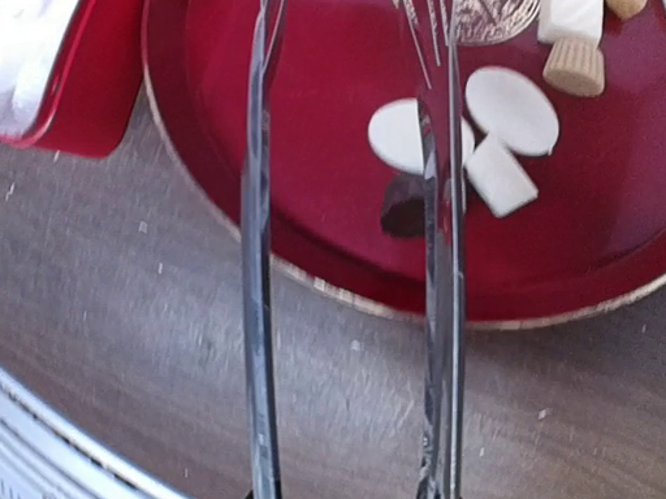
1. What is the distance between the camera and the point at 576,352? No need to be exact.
The distance from the camera to the point at 576,352 is 0.16 meters.
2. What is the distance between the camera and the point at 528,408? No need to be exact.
The distance from the camera to the point at 528,408 is 0.17 meters.
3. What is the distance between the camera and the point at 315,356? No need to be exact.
The distance from the camera to the point at 315,356 is 0.19 meters.
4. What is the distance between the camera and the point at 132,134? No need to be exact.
The distance from the camera to the point at 132,134 is 0.21 meters.
